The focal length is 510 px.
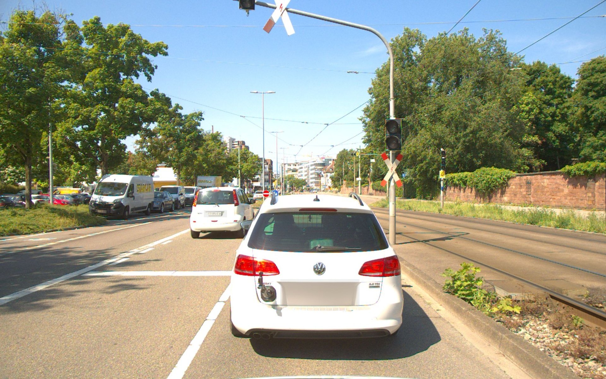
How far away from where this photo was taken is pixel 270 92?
47.8 meters

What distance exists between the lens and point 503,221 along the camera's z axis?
66.1 ft

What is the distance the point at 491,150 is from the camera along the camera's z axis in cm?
5332

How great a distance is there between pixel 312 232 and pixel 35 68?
23.2m

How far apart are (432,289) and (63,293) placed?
5435 millimetres

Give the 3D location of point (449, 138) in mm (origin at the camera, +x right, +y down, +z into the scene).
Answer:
(13884, -4436, 49872)

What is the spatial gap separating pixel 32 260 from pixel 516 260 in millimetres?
10075

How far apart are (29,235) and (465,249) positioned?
1605 cm

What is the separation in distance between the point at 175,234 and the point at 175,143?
1527 inches

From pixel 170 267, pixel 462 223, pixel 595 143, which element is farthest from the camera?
pixel 595 143

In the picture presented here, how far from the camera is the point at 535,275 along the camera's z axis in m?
7.92

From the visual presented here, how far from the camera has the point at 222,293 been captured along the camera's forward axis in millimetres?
7418

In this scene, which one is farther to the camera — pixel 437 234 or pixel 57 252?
pixel 437 234

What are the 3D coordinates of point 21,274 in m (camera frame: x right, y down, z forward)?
(-5.19, 1.51, 9.23)

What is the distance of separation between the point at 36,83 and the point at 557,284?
23812mm

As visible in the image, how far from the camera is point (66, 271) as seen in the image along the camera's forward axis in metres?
9.36

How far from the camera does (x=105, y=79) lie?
33.5m

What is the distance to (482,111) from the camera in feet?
159

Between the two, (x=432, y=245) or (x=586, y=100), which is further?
(x=586, y=100)

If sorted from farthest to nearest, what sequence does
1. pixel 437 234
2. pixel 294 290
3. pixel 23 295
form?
pixel 437 234 → pixel 23 295 → pixel 294 290

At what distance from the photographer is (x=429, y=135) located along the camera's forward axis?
168 ft

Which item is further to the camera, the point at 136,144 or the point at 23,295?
the point at 136,144

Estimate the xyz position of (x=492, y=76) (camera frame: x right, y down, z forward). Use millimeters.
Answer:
(18878, -10745, 52256)
